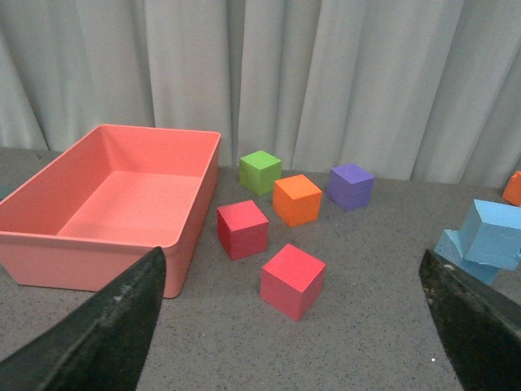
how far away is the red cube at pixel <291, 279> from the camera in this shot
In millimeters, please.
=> 390
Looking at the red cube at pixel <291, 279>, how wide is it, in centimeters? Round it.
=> 8
